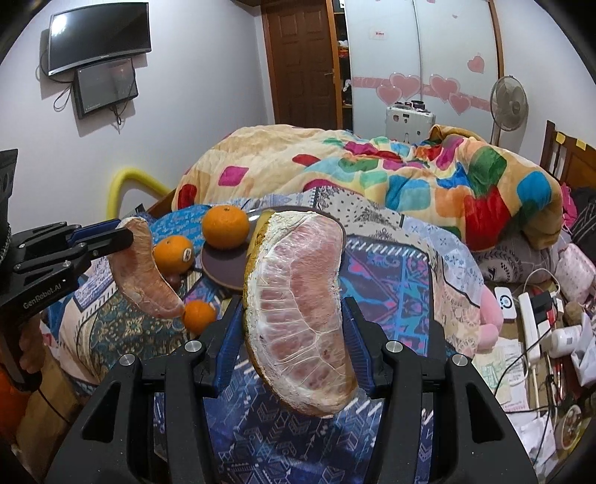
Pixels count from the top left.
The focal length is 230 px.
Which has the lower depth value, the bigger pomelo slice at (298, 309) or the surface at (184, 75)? bigger pomelo slice at (298, 309)
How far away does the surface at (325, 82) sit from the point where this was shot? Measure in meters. 2.033
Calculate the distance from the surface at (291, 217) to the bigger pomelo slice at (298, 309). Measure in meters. 0.052
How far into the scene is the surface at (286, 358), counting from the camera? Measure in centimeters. 9.4
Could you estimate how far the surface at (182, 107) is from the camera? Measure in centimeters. 133.3
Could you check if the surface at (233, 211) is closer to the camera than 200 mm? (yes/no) No
